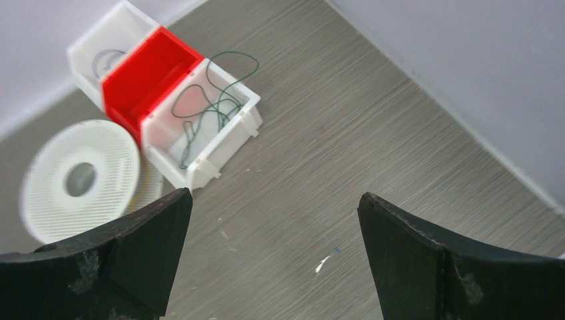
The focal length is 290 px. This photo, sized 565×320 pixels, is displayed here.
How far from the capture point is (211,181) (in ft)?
1.525

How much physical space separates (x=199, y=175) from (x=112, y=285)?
0.338 metres

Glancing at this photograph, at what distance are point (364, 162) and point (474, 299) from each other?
37.8 centimetres

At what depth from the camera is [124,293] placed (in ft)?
0.287

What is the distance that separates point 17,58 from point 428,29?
2.293 feet

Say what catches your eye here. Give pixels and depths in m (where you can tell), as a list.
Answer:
- white bins (223, 143): 0.415 m
- spool (81, 180): 0.448 m
- cables (219, 103)

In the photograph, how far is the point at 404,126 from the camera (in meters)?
0.437

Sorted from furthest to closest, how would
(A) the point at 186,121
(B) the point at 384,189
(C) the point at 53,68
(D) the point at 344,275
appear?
1. (C) the point at 53,68
2. (A) the point at 186,121
3. (B) the point at 384,189
4. (D) the point at 344,275

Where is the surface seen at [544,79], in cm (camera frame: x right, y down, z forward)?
(29.0, -9.2, 31.1)

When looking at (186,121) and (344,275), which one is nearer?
(344,275)

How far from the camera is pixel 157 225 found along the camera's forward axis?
0.111m

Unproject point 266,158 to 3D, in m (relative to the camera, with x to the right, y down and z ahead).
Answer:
(-0.020, -0.008, 0.461)

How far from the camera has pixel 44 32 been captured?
515 mm

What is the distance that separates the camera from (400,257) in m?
0.100

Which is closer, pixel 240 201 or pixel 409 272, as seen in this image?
pixel 409 272

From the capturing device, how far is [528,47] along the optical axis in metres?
0.305

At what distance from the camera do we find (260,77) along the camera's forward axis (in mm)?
514

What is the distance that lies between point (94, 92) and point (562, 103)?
0.679 m
